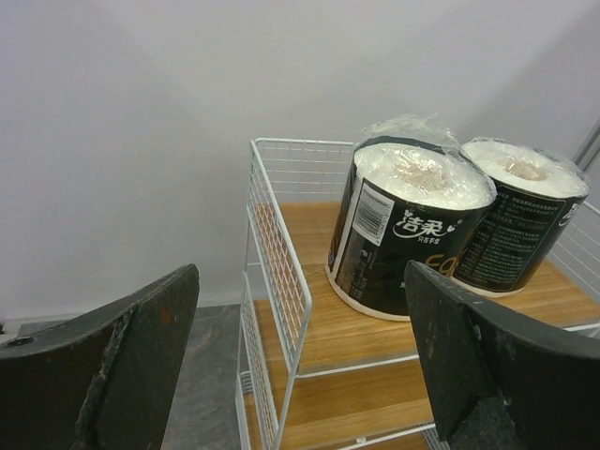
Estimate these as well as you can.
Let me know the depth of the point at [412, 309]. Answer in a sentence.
It's 141 mm away.
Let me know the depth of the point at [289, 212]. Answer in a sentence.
It's 373 mm away.
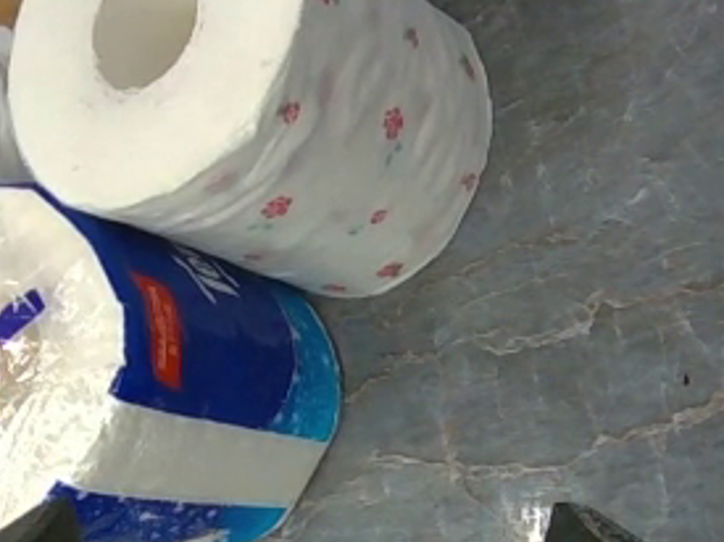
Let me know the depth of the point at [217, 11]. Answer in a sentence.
It's 272 mm away.
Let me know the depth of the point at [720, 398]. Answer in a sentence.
It's 299 mm away.
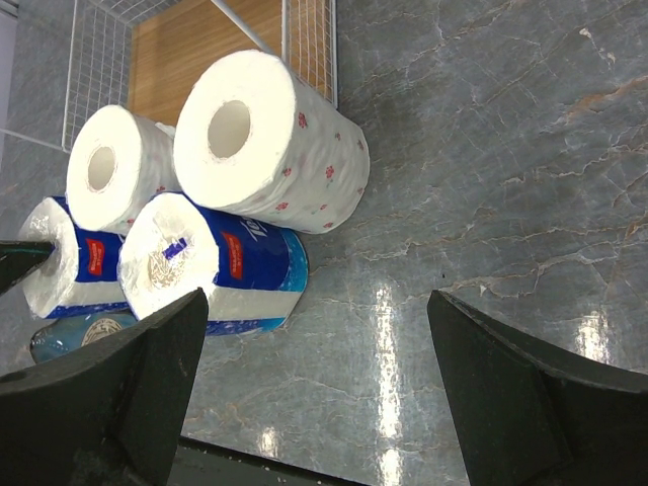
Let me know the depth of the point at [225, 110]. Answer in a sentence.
It's 270 mm away.
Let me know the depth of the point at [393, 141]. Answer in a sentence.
It's 327 mm away.
